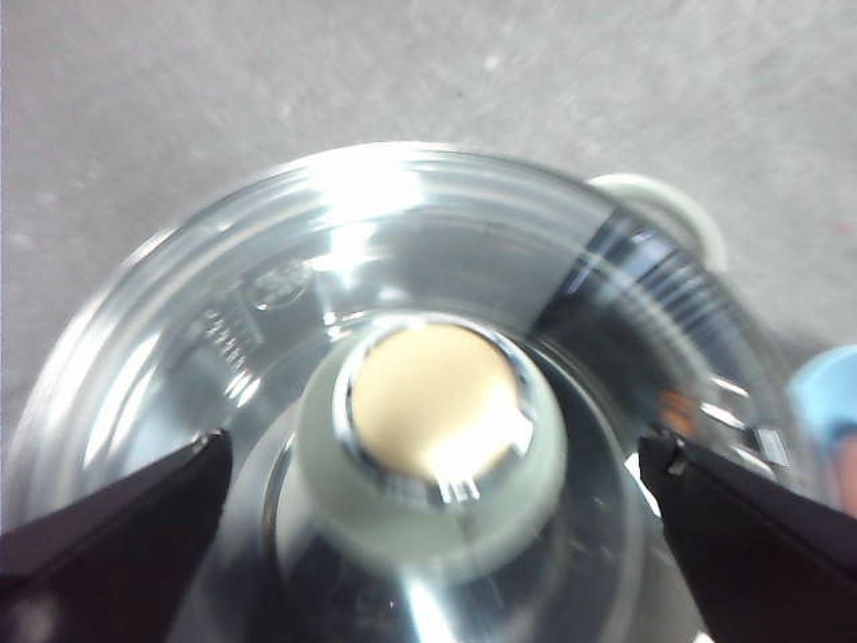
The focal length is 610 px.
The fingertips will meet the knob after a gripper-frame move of 2 mm to the left, 4 mm up and 11 mm forward.
